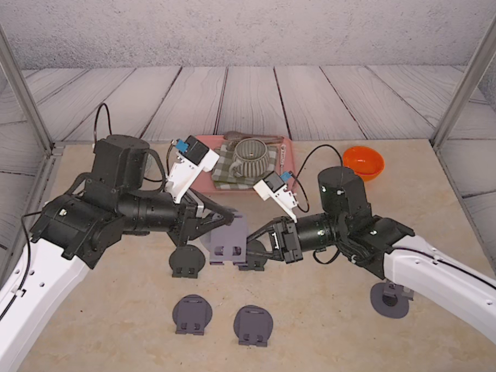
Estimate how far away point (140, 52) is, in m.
1.051
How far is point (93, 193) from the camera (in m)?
0.518
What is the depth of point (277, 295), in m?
0.928
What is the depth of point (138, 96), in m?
1.158
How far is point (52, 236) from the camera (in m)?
0.463
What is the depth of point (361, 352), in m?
0.853
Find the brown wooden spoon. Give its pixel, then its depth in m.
(234, 135), 1.240 m
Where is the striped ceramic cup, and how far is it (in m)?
(252, 162), 1.081 m
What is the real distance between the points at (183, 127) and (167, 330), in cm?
59.1
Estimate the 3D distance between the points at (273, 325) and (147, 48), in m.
0.723
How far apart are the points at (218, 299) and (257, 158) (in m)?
0.374
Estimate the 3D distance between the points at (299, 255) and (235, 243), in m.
0.100
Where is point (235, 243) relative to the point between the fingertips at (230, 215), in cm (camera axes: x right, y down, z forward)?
0.8, 4.5, 0.3
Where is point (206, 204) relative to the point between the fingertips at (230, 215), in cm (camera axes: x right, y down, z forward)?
-3.6, -2.0, -4.4
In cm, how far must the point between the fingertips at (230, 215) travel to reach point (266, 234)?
7.9
